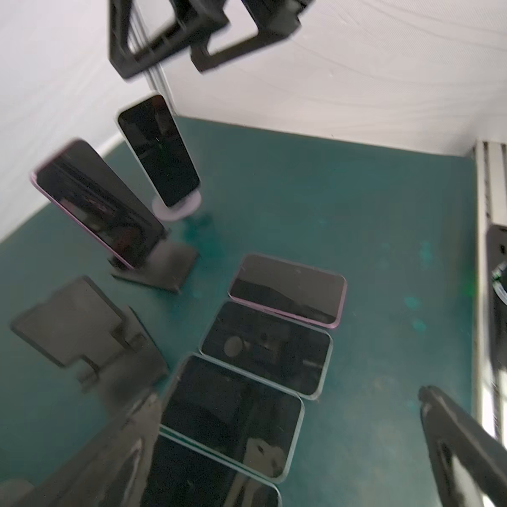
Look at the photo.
How wide should I open the fingers to get around the purple-edged phone located at (78, 182)?
Answer: 6.9 cm
which is deeper the phone stand located at (78, 330) or the black stand located at (165, 268)
Answer: the black stand
Tell me the distance from the camera to the purple-edged phone located at (78, 182).
Answer: 30.9 cm
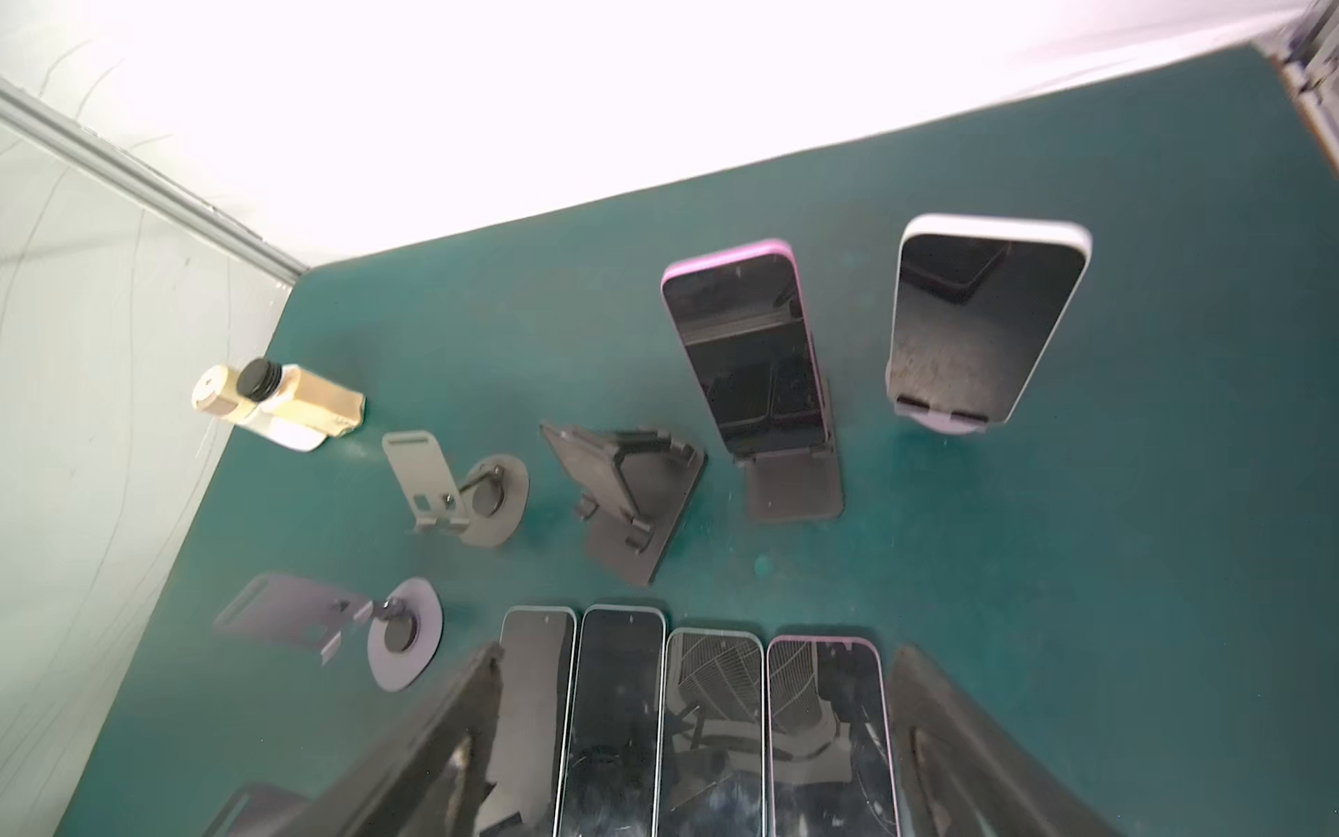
How wide should I open the fingers to get around the phone located at (732, 294)?
Answer: 7.0 cm
Tell me the distance from the camera to the phone located at (732, 294).
Answer: 24.5 cm
